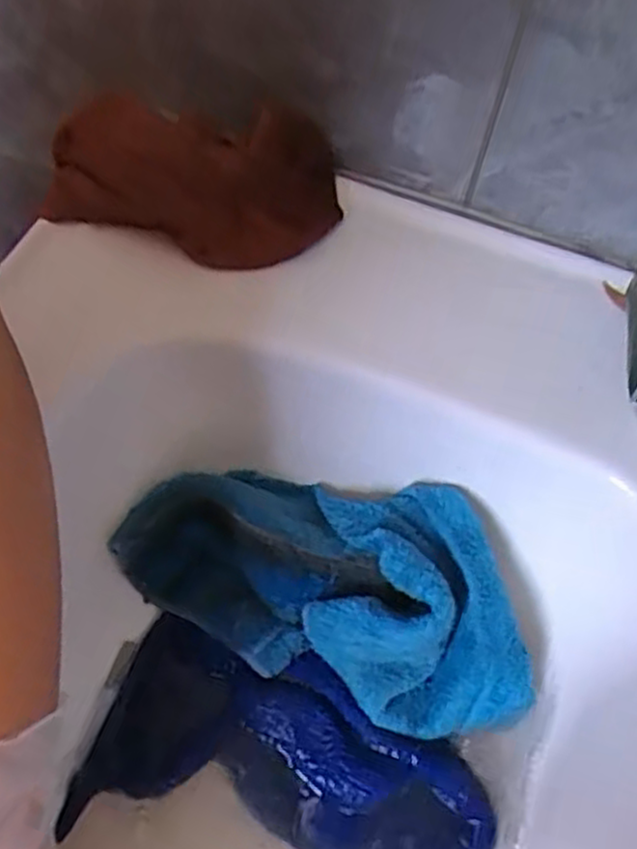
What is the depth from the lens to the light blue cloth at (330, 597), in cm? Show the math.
Edges: (123, 576), (512, 603)
Physical span across the view ≈ 20.1 cm
Span in the image = √((512 - 123)² + (603 - 576)²) = 390 px
Focal length ≈ 760 px
Depth = focal length · physical span / span in the image = 760 · 20.1 / 390 = 39.2 cm
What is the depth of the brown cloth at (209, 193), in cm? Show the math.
Edges: (48, 187), (343, 210)
Physical span across the view ≈ 15.8 cm
Span in the image = √((343 - 48)² + (210 - 187)²) = 296 px
Depth = focal length · physical span / span in the image = 760 · 15.8 / 296 = 40.6 cm
